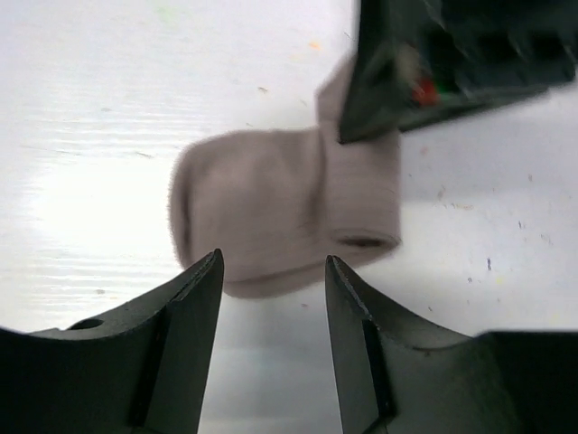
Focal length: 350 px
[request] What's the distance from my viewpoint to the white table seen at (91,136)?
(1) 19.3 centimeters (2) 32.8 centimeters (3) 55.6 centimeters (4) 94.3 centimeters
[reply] 1
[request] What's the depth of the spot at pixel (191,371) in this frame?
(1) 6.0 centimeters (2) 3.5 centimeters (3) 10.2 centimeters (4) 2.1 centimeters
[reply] 3
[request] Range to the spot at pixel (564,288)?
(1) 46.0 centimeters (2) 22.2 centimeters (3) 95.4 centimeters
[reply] 2
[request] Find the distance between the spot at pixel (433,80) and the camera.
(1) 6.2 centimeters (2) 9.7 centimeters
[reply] 2
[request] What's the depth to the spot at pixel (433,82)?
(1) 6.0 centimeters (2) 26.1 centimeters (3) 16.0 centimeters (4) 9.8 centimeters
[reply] 4
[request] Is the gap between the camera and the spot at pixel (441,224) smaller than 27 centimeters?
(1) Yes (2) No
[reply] 1
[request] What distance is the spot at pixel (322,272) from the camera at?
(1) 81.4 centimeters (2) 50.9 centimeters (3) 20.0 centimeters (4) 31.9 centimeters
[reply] 3
